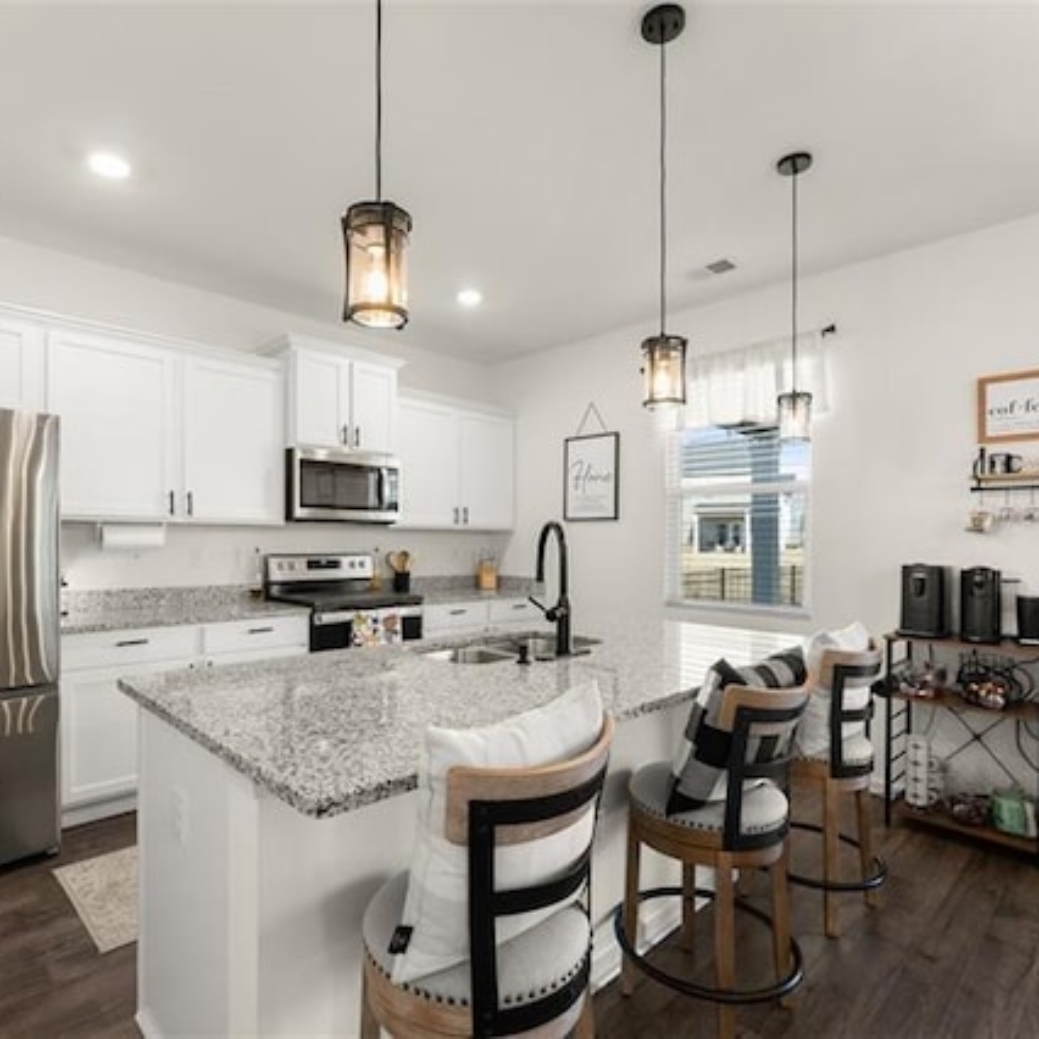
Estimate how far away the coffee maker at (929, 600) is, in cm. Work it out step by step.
Opposite edges: (925, 563), (925, 638)
Actual size ≈ 34.8 cm
Size in pixels = 638 - 563 = 75 px
Focal length ≈ 680 px
Distance = focal length · actual size / size in pixels = 680 · 34.8 / 75 = 315.5 cm
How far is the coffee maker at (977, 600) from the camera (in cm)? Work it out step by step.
Opposite edges: (980, 565), (980, 643)
Actual size ≈ 35.0 cm
Size in pixels = 643 - 565 = 78 px
Distance = focal length · actual size / size in pixels = 680 · 35.0 / 78 = 305.1 cm
